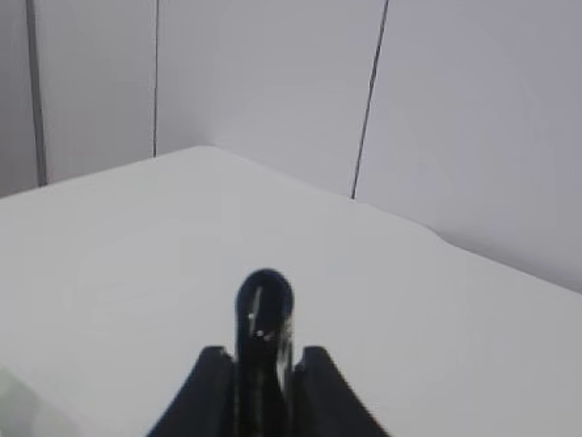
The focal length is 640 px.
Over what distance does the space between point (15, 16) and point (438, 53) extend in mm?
953

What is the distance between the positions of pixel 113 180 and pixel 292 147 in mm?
274

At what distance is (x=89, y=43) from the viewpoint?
1.268m

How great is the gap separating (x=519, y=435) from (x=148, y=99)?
0.899m

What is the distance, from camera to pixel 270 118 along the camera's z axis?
3.296ft

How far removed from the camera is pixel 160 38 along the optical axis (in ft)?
3.706

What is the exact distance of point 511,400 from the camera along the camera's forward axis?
56.5 centimetres

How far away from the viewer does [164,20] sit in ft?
3.650

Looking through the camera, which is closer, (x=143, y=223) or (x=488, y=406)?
(x=488, y=406)

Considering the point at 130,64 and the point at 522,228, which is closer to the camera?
the point at 522,228

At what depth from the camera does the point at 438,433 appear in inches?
20.32

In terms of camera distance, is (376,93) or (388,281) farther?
(376,93)

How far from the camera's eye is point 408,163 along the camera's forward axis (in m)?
0.869

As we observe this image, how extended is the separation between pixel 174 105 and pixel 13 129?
49.5 centimetres

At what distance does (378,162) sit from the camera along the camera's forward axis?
89.9 centimetres

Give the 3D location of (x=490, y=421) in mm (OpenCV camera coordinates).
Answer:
(164, 168, 537)

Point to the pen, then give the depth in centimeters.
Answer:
(265, 375), 9.8 centimeters

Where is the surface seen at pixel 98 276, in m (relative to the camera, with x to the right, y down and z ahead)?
(-0.204, 0.061, 0.676)
